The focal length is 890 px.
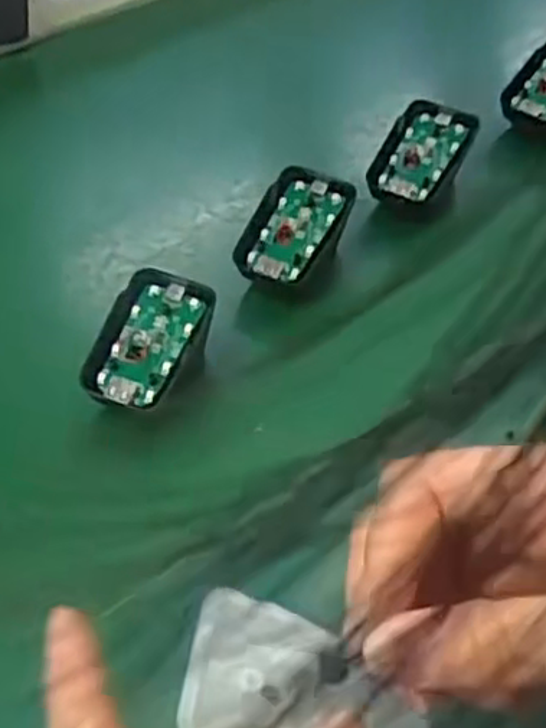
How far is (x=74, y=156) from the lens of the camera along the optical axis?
649mm

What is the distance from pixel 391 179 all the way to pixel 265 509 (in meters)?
0.226

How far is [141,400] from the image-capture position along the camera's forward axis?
0.398m

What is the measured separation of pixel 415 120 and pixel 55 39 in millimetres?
261

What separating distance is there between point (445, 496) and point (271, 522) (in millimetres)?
174

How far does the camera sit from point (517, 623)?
0.681 ft

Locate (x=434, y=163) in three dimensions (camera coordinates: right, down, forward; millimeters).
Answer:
(90, -113, 530)

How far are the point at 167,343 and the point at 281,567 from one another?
0.376ft

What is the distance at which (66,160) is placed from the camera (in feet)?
2.128

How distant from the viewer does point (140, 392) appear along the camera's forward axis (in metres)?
0.399

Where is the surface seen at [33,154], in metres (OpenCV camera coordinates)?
(-0.171, -0.147, 0.633)

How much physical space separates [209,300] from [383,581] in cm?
22.7

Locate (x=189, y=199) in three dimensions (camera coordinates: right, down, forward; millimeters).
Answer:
(-66, -126, 700)

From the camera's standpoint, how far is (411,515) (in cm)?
21.7

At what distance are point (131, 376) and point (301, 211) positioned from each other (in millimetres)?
141

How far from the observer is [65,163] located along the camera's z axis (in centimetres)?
64.8

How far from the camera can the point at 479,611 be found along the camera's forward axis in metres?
0.210

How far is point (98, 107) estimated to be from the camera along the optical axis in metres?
0.643
